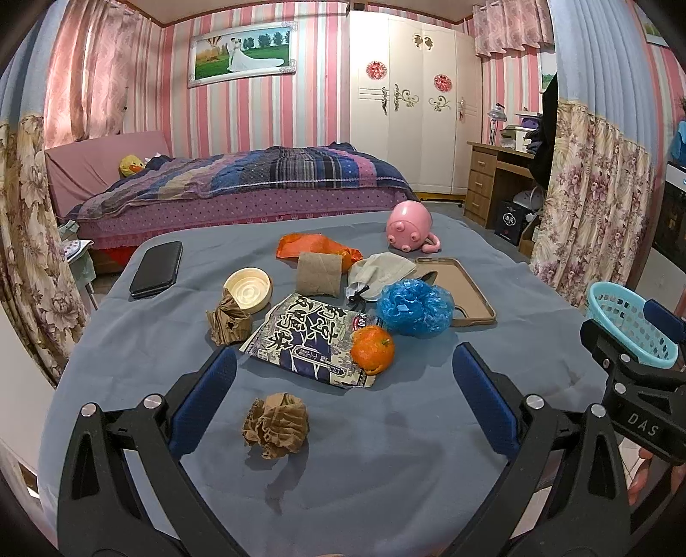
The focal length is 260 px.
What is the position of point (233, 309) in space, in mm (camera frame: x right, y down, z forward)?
(-110, 38, 250)

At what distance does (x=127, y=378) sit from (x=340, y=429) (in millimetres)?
220

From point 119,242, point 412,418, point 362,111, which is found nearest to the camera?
point 412,418

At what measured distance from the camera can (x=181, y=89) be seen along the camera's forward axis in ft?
7.181

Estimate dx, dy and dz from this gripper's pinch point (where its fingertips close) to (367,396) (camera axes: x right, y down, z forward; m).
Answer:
(0.021, 0.069, 0.074)

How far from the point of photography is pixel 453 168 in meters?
2.670

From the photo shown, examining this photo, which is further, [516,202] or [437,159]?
[437,159]

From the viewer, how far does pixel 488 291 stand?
334 millimetres

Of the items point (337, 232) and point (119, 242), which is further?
point (119, 242)

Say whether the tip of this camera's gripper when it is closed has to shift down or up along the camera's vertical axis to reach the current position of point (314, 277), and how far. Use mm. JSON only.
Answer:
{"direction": "up", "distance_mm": 29}

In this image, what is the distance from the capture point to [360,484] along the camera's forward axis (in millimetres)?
136

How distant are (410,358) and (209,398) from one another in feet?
0.651

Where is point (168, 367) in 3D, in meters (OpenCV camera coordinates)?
(-0.176, 0.096, 0.213)

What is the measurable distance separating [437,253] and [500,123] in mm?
2624

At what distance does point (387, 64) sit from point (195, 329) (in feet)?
9.393

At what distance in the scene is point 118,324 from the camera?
0.245 meters

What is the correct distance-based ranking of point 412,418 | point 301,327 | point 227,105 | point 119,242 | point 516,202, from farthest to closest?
point 227,105
point 516,202
point 119,242
point 301,327
point 412,418

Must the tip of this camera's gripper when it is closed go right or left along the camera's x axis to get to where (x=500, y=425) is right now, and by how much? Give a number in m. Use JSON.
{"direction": "right", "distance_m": 0.051}

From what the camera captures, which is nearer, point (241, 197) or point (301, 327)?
point (301, 327)

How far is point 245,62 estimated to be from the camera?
2210 mm

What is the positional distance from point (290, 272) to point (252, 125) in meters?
3.035

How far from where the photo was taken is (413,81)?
2149 millimetres

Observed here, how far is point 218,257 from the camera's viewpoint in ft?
1.324

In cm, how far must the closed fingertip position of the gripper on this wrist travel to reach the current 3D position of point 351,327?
13.2

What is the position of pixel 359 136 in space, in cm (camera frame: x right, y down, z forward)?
(17.1, -135.6, 238.4)

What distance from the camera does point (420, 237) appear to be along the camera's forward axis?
1.382 feet

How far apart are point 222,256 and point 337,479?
1.213 ft
